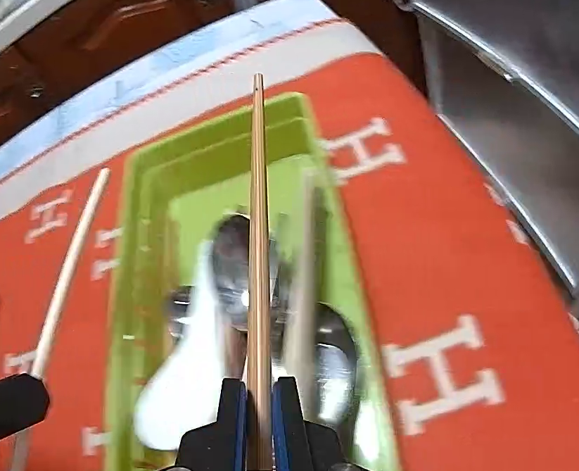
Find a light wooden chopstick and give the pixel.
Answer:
(257, 227)

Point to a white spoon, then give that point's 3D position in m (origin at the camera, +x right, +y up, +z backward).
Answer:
[176,375], at (-0.054, -0.067, -0.194)

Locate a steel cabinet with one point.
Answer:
[553,86]

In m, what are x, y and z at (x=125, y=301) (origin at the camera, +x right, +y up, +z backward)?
(-0.083, -0.033, -0.207)

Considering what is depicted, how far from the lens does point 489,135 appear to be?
2.654 ft

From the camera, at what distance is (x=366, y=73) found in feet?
1.048

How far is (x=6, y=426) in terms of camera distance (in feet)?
0.375

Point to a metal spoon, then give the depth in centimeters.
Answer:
[233,255], 21.4 centimeters

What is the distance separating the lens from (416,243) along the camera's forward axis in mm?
224

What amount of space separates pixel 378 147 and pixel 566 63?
0.436 m

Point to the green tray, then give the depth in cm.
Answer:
(120,312), 20.0 cm

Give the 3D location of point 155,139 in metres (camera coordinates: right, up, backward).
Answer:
(-0.113, 0.085, -0.352)

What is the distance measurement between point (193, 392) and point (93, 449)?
0.087 metres

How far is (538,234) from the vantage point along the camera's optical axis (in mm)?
767

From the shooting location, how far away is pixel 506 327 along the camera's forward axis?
0.606ft

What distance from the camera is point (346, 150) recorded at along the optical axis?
0.277 meters

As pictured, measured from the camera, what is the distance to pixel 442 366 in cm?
18.4

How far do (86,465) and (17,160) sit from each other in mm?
393

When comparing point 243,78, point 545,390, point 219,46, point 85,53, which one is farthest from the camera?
point 85,53

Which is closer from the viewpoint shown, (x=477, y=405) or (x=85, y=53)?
(x=477, y=405)

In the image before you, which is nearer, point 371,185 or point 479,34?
point 371,185

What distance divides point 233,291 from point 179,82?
0.890 ft
